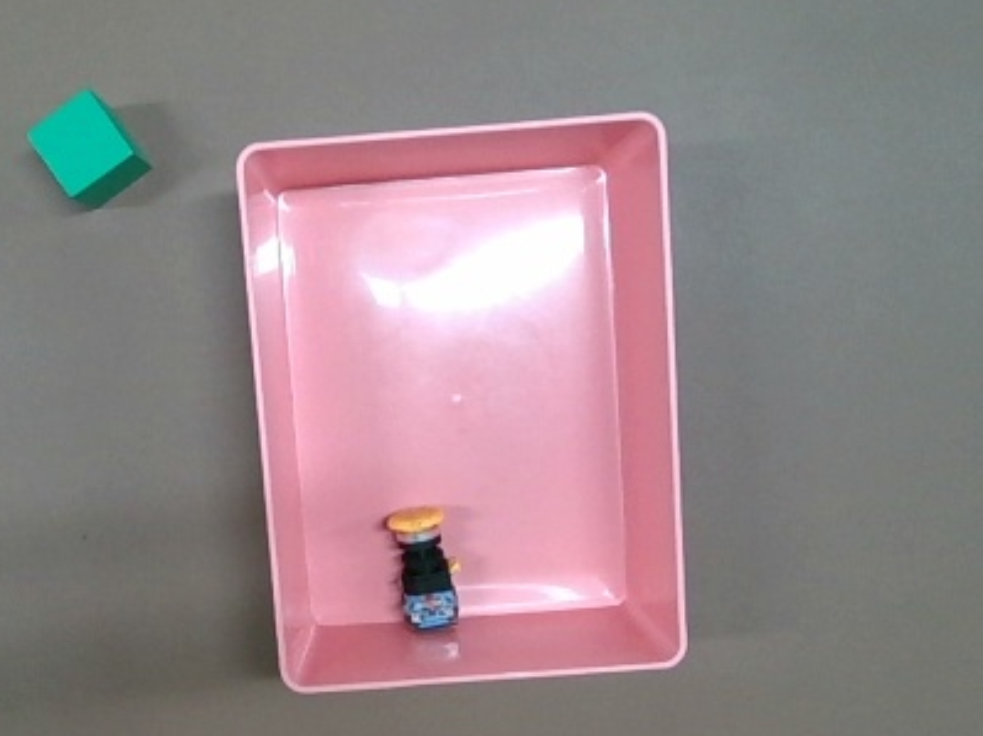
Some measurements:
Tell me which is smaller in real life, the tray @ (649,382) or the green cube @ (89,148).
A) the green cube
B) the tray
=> A) the green cube
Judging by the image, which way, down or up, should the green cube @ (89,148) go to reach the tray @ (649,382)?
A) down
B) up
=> A) down
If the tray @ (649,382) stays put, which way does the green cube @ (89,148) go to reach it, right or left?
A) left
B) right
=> B) right
